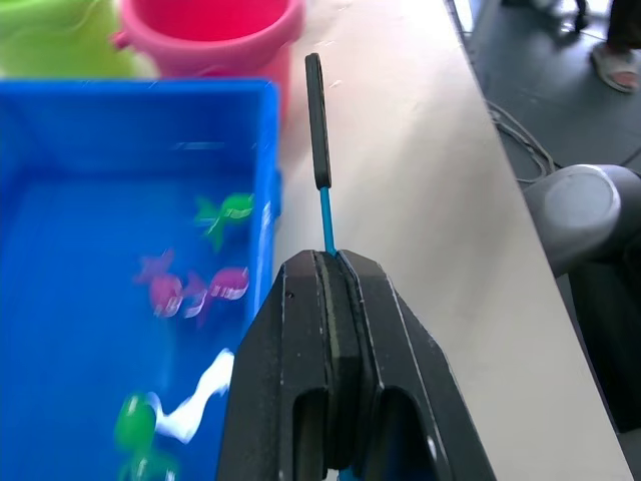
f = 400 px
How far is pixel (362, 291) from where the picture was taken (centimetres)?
6.8 centimeters
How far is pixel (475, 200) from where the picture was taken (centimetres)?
28.4 centimeters
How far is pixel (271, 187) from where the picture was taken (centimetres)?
19.0 centimeters
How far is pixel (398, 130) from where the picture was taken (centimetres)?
32.6 centimeters
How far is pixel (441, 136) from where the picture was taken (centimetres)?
32.2 centimeters
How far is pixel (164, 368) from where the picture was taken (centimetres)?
20.2 centimeters
